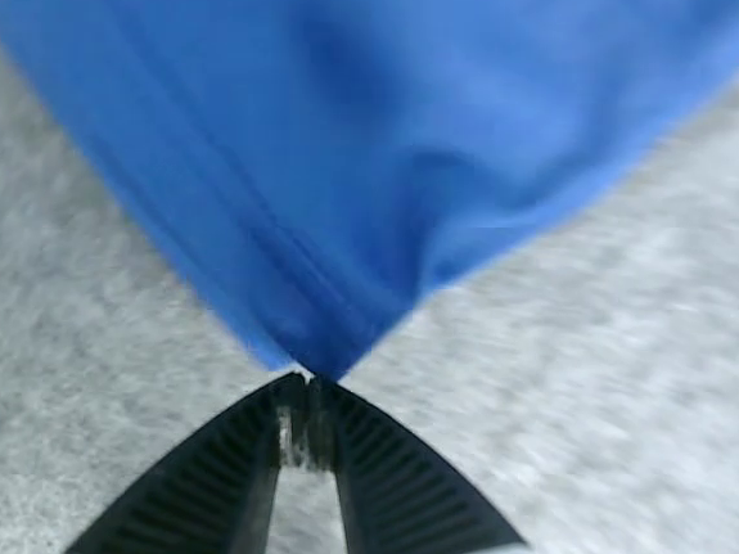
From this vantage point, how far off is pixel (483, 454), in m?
about 0.156 m
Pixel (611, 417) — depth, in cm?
about 15.4 cm
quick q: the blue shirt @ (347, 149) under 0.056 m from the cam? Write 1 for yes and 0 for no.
0
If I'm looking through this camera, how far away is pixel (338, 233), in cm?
about 13.9 cm
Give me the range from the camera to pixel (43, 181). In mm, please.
about 144 mm
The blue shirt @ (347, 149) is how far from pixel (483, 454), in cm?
about 8.7 cm
